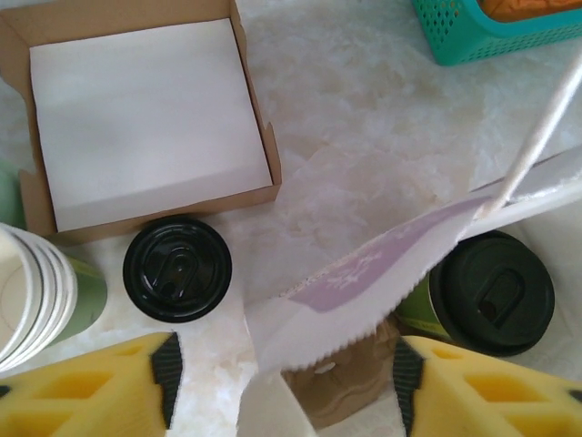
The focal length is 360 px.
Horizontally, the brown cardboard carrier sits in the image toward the left.
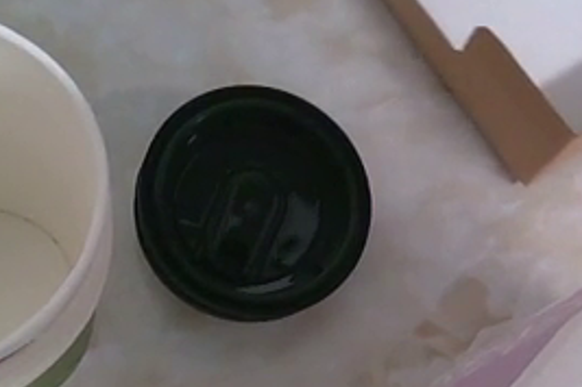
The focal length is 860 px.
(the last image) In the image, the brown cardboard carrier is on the right.
